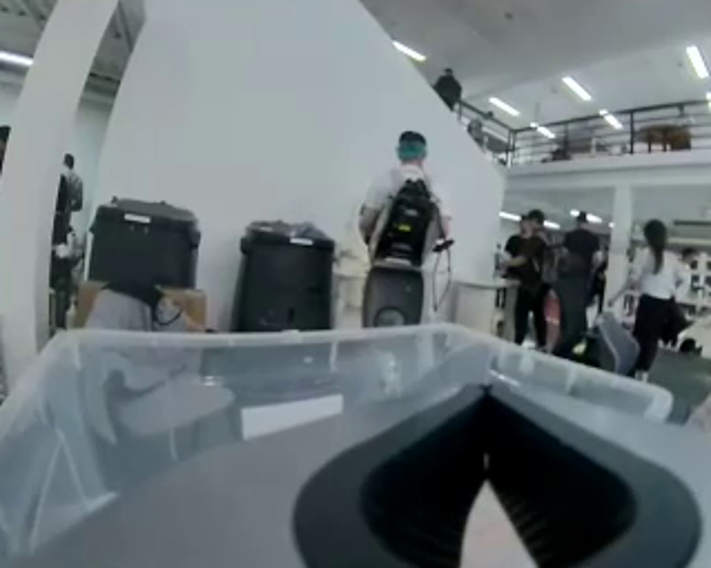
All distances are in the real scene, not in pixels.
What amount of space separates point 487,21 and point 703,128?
462.2cm

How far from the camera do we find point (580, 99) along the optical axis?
581.1cm

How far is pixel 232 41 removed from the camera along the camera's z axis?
2269 millimetres

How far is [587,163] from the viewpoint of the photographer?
13.960 ft

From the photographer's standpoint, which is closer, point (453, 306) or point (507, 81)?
point (453, 306)

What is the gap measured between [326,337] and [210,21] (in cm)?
281.3

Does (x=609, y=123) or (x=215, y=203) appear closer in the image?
(x=215, y=203)

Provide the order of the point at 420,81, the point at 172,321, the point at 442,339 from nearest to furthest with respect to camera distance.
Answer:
the point at 442,339 → the point at 172,321 → the point at 420,81

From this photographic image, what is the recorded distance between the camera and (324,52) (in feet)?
8.52

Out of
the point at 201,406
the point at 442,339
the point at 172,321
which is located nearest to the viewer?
the point at 201,406

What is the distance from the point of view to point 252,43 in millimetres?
2333

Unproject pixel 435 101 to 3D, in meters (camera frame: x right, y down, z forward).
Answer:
(0.777, -1.989, 3.252)

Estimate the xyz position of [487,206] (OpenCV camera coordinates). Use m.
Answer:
(1.611, -0.968, 3.895)

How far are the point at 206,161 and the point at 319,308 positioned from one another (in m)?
1.35

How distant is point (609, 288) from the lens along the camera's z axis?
13.183 feet

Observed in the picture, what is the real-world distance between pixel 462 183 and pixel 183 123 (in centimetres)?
282.6

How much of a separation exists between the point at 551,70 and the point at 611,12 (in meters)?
2.01

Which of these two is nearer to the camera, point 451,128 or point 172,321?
point 172,321

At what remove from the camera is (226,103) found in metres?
2.38

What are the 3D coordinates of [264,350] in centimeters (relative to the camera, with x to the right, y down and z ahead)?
(-12.6, 9.2, 48.8)

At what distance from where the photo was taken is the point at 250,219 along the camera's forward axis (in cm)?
263.9

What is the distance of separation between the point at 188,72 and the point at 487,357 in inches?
108.27

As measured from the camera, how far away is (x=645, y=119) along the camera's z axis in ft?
12.72
